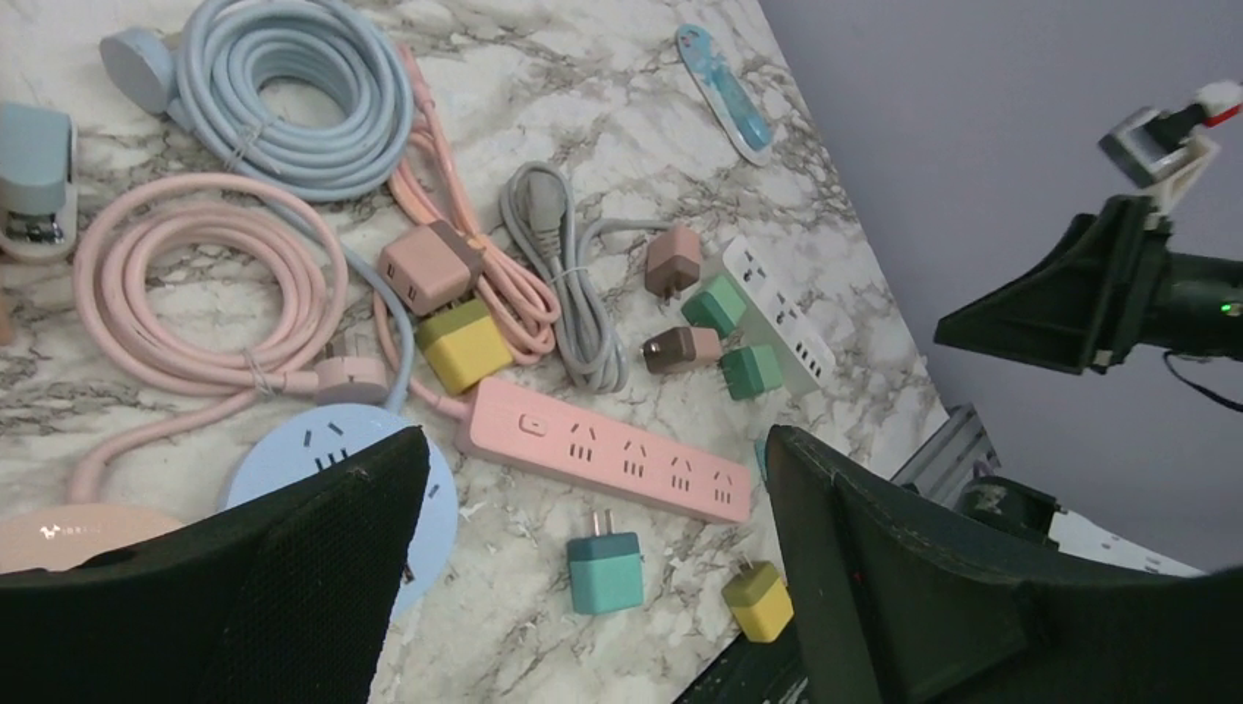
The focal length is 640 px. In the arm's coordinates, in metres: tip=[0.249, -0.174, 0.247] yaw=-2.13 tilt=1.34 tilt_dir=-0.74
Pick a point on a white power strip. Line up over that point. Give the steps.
White power strip: at (774, 326)
Going straight down, the gripper lands at: (326, 542)
Offset right in the image ≈ 0.329 m
Offset up in the image ≈ 0.205 m
Image right, in the arm's axes = (cos(yaw), sin(yaw)) = (cos(-2.13), sin(-2.13)) = (-0.531, -0.848)
Image up, in the arm's axes = (-sin(yaw), cos(yaw)) = (0.848, -0.531)
Move = offset right × image right + offset up × image up = 0.329 × (-0.531, -0.848) + 0.205 × (0.848, -0.531) = (-0.001, -0.388) m
Goal = tip + move = (0.249, -0.174) + (-0.001, -0.388) = (0.248, -0.562) m
Length of the move = √((-0.001)² + (-0.388)²) = 0.388 m
Lined up to begin with (within 0.02 m)? 0.388 ≥ 0.02, so no
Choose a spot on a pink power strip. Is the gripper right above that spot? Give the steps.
Pink power strip: at (528, 431)
Going straight down, the gripper lands at: (326, 542)
Offset right in the image ≈ 0.095 m
Offset up in the image ≈ 0.068 m
Image right, in the arm's axes = (cos(yaw), sin(yaw)) = (cos(-2.13), sin(-2.13)) = (-0.531, -0.848)
Image up, in the arm's axes = (-sin(yaw), cos(yaw)) = (0.848, -0.531)
Move = offset right × image right + offset up × image up = 0.095 × (-0.531, -0.848) + 0.068 × (0.848, -0.531) = (0.007, -0.117) m
Goal = tip + move = (0.249, -0.174) + (0.007, -0.117) = (0.256, -0.291) m
Length of the move = √(0.007² + (-0.117)²) = 0.117 m
Lined up (within 0.02 m)? 0.117 ≥ 0.02, so no
